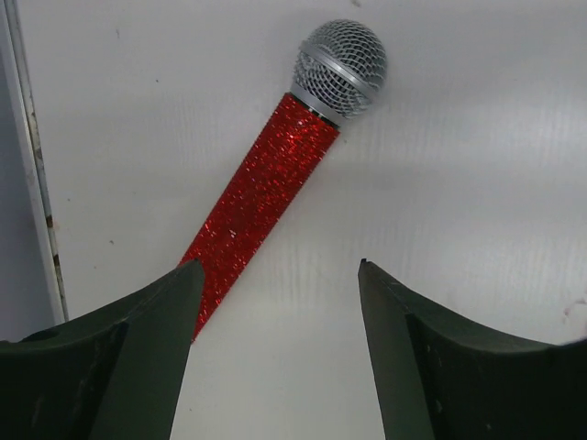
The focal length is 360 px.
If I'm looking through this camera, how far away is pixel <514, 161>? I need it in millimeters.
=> 221
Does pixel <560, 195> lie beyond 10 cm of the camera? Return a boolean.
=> true
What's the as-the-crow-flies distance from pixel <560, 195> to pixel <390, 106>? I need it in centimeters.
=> 12.1
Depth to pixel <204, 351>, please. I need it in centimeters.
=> 28.7
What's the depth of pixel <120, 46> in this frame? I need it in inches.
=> 9.3
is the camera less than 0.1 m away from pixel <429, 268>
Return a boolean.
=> false
